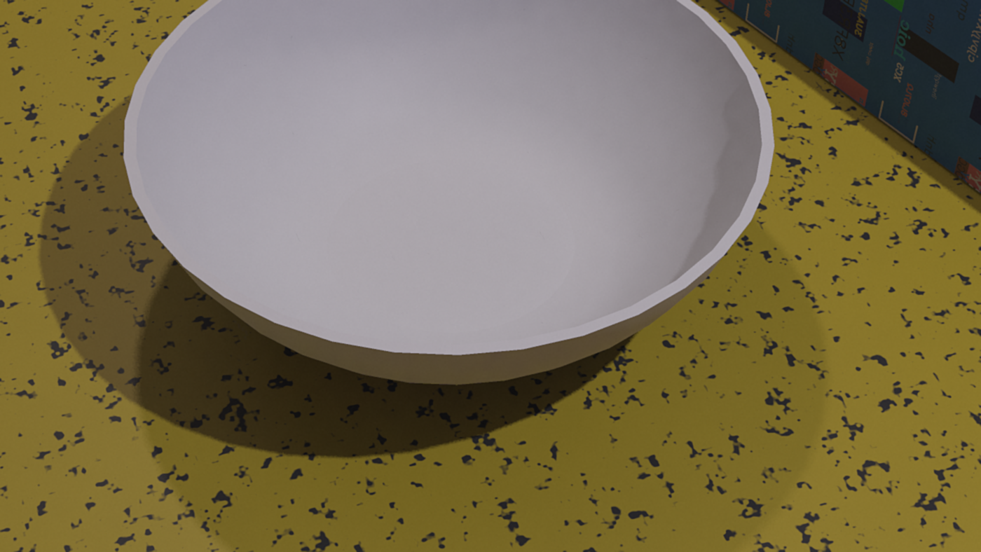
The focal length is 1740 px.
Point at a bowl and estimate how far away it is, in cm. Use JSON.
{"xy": [448, 173], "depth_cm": 48.7}
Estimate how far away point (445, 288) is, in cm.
45.5
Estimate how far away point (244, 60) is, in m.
0.48
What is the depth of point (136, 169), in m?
0.42
